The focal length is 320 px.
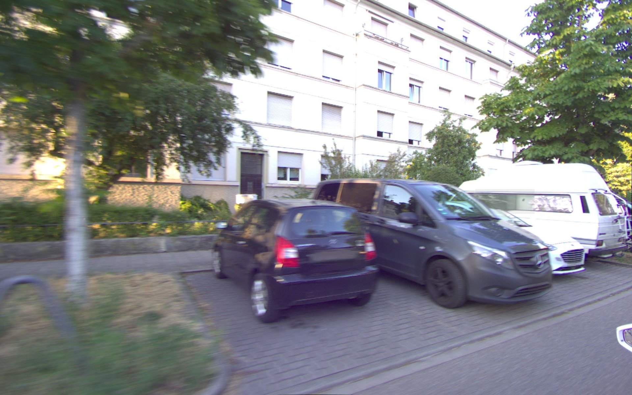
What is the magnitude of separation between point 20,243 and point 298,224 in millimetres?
6732

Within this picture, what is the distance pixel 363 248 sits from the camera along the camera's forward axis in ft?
14.2

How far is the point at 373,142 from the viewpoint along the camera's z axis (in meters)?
20.5

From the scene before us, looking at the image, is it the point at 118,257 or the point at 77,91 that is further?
the point at 118,257

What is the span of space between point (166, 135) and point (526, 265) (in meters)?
8.87

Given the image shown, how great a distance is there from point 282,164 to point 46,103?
36.6 ft

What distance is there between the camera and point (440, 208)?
5.11 metres

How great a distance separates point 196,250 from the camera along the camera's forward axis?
26.4ft

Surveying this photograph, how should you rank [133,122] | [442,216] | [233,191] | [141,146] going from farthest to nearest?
[233,191] > [141,146] > [133,122] > [442,216]

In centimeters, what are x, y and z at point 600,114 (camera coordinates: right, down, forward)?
(748, -219, 860)

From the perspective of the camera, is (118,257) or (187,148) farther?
(187,148)

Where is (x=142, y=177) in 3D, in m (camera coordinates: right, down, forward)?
(-6.27, -0.75, 11.53)

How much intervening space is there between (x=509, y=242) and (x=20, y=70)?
5.74m

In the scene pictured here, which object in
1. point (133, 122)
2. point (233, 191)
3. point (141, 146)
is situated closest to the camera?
point (133, 122)

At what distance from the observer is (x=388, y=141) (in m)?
21.2

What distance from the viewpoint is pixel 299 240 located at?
3.80 meters

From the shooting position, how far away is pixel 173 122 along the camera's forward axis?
888 centimetres

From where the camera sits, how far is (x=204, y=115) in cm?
915

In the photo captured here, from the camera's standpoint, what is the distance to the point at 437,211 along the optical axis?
16.4 feet

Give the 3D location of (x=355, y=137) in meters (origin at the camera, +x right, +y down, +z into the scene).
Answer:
(2.30, -3.72, 20.19)

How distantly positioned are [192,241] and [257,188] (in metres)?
9.00

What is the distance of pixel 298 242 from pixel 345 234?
2.12ft

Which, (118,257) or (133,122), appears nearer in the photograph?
(118,257)
